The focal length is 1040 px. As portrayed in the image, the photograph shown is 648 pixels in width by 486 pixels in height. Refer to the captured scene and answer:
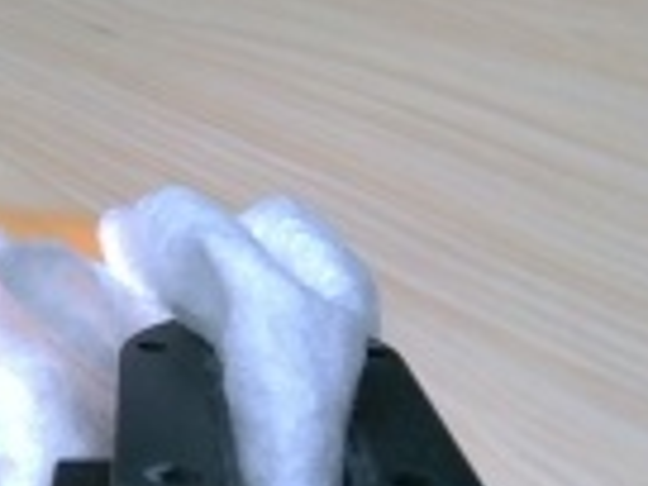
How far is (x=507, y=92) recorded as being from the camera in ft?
1.140

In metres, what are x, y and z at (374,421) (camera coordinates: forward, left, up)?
(0.086, -0.004, -0.015)

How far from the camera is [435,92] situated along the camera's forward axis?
13.91 inches

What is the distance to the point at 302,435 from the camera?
0.277ft

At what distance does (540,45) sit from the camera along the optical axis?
36.7 cm

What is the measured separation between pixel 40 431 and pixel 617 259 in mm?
217

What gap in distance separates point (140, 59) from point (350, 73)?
3.34 inches

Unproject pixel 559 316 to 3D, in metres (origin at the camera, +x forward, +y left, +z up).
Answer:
(0.267, -0.056, -0.019)

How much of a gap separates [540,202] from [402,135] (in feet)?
0.177

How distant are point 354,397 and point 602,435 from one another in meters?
0.160

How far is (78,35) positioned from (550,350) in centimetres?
24.9

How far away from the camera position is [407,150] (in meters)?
0.330

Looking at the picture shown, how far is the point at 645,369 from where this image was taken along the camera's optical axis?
0.251 meters

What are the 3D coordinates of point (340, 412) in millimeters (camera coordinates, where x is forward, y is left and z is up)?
(87, -1, -14)

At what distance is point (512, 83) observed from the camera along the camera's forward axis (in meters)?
0.351

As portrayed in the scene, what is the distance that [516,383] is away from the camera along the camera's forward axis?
251 millimetres

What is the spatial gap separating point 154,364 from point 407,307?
0.624 ft

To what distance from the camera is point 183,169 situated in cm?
33.6
